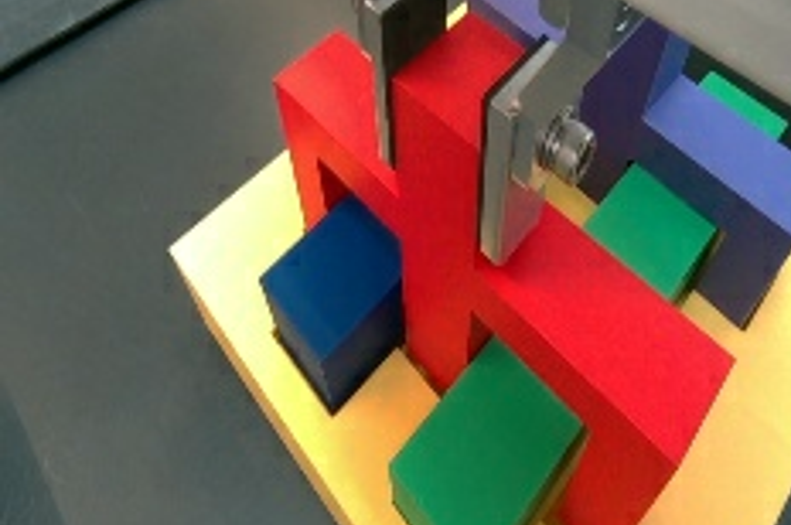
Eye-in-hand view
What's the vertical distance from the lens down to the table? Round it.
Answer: 24 cm.
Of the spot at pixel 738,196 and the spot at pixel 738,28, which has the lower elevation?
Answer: The spot at pixel 738,196.
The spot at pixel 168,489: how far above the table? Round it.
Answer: 0 cm.
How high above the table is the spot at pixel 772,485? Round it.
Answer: 5 cm.
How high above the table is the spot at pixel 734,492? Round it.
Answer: 5 cm.
